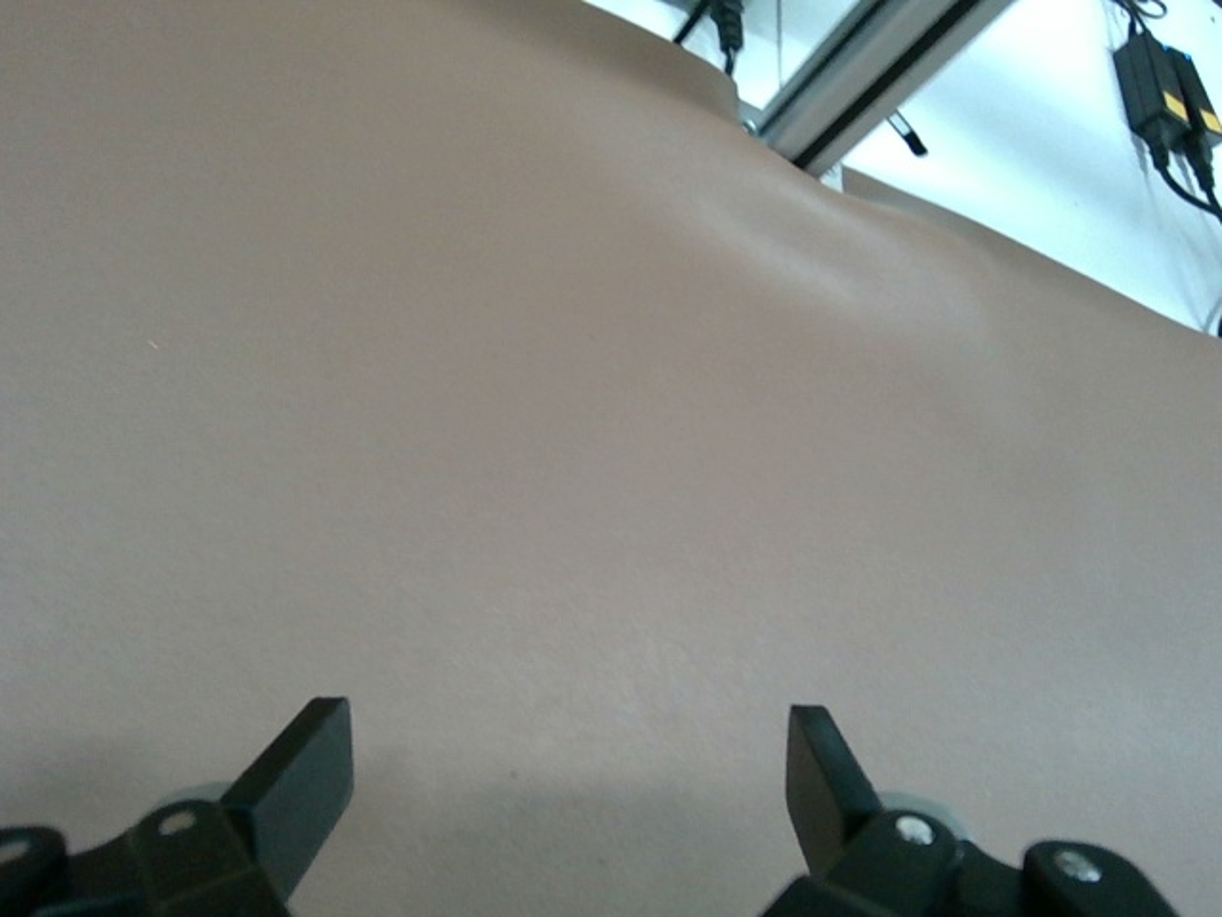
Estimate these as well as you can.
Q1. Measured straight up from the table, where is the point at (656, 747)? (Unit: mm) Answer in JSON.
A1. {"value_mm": 0}

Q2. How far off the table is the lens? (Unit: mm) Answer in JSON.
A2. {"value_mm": 260}

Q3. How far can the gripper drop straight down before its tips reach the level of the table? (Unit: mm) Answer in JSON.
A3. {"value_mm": 98}

